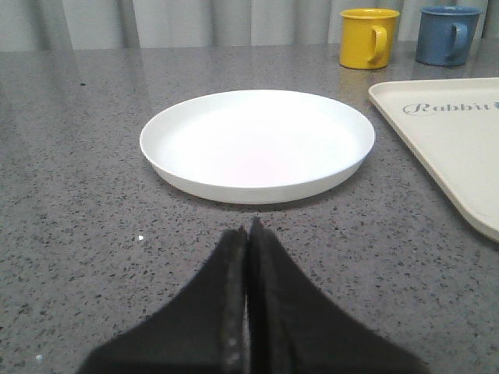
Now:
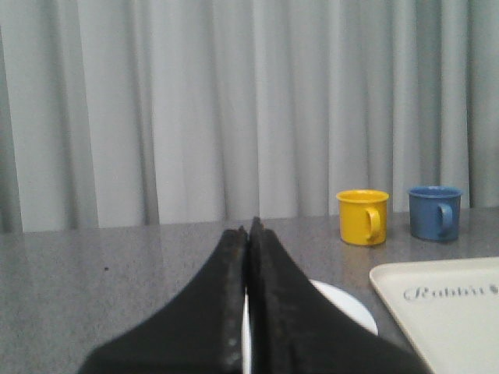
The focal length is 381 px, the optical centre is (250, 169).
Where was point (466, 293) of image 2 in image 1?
[470, 108]
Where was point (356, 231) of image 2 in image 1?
[358, 51]
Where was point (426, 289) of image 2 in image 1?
[427, 105]
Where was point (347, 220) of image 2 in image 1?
[349, 41]
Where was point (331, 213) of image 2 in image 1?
[331, 41]
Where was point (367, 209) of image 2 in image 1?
[374, 27]
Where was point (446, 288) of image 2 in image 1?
[448, 104]
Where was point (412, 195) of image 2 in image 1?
[425, 13]
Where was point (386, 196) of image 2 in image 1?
[396, 14]
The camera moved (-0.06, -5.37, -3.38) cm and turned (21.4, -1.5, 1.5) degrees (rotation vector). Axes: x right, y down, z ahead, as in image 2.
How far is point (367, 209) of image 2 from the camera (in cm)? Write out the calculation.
Match in image 1: (374, 27)
Lens distortion: small
Without the rotation = (374, 27) rotated by (-21.4, 1.5, -1.5) degrees = (375, 172)
Shift in y = 172 − 209 = -37 px
Pixels from centre = 172 − 169 = 3 px
Depth = (focal length × move down − pixels from centre × move ahead) / shift = (381 × (-5.37) − 3 × (-3.38)) / (-37) = (-2045.97 − (-10.14)) / (-37) = -2035.83 / (-37) = 55.0 cm
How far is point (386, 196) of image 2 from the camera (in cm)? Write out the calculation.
Match in image 1: (396, 14)
Lens distortion: small
Without the rotation = (396, 14) rotated by (-21.4, 1.5, -1.5) degrees = (394, 160)
Shift in y = 160 − 196 = -36 px
Pixels from centre = 160 − 169 = -9 px
Depth = (focal length × move down − pixels from centre × move ahead) / shift = (381 × (-5.37) − (-9) × (-3.38)) / (-36) = (-2045.97 − 30.42) / (-36) = -2076.39 / (-36) = 57.7 cm
